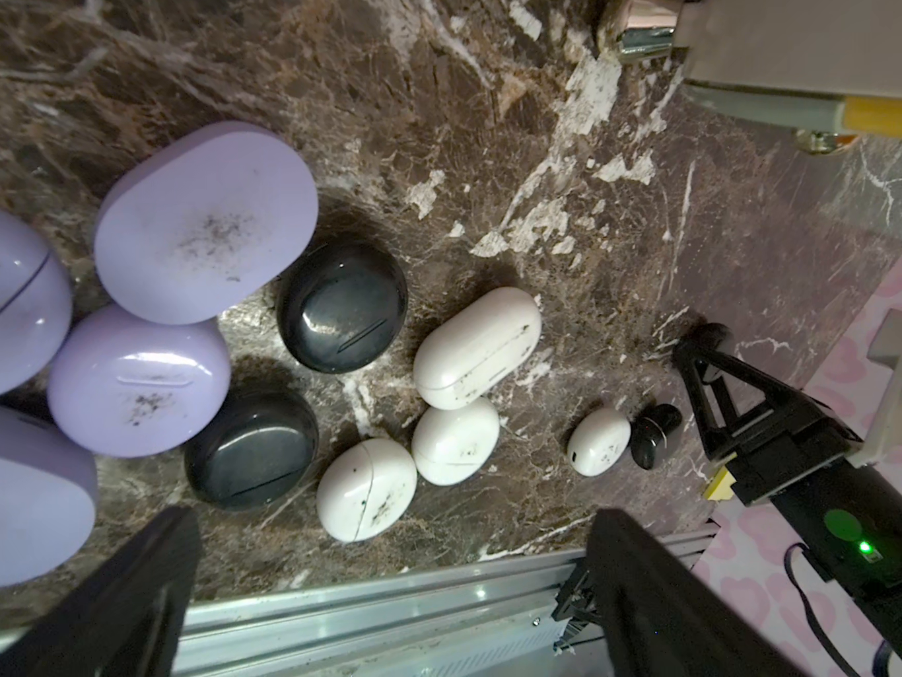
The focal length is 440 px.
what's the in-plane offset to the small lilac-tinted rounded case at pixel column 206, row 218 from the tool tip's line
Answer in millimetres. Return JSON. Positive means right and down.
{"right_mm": -47, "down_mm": -50}
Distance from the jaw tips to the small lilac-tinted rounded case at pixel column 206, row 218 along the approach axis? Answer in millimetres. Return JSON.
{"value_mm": 44}
